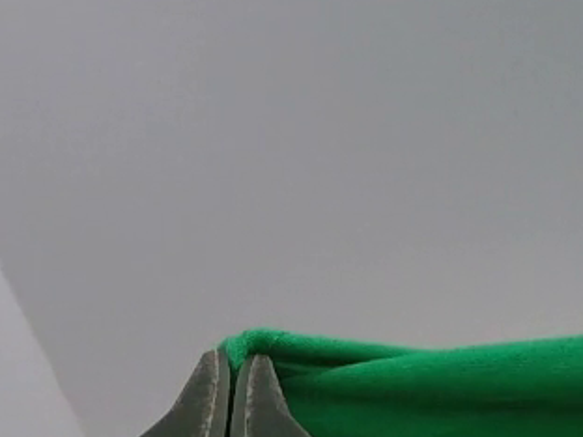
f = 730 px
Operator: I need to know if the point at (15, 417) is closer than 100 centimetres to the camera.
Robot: Yes
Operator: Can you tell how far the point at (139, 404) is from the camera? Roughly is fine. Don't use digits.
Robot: Seventy-nine centimetres
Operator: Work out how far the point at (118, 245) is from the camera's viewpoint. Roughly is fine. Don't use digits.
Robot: Seventy-one centimetres
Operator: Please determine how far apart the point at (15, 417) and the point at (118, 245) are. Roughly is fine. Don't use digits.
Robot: Nineteen centimetres
